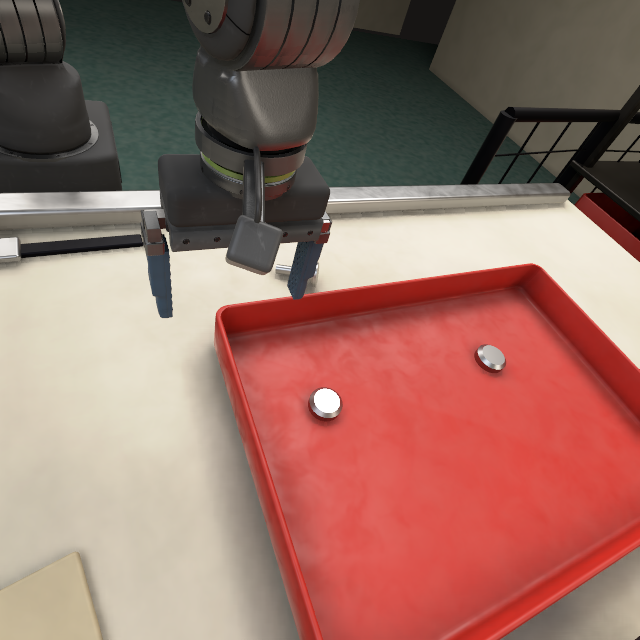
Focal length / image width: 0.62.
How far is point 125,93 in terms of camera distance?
2.513 metres

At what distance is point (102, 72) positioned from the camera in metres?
2.613

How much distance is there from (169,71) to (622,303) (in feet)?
10.364

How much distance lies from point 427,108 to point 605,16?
131.5 cm

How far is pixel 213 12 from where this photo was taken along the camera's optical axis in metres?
0.180

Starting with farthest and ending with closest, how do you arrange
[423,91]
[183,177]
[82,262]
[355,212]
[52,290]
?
[423,91] > [355,212] > [82,262] > [52,290] > [183,177]

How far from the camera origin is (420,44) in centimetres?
493.7

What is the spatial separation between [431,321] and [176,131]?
231.5cm

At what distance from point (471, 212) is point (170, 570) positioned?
82.1 cm

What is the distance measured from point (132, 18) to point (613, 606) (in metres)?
4.404

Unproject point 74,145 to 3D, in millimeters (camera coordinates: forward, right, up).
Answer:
(658, -400, 285)

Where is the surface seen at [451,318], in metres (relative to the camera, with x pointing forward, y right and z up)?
(0.627, 0.204, 0.002)

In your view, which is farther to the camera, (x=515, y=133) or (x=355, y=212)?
(x=515, y=133)

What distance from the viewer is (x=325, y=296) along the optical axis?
20.55 inches

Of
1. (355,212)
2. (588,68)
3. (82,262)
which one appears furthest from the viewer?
(588,68)

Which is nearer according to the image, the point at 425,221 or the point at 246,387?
the point at 246,387

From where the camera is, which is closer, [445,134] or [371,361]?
[371,361]

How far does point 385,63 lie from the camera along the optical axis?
4132 mm

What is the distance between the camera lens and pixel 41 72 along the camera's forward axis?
1.935 ft

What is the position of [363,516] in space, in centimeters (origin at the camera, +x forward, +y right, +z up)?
(40.7, 4.4, -19.8)

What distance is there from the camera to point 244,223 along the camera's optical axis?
0.655 feet

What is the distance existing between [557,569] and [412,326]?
0.325 metres

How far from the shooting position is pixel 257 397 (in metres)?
0.463
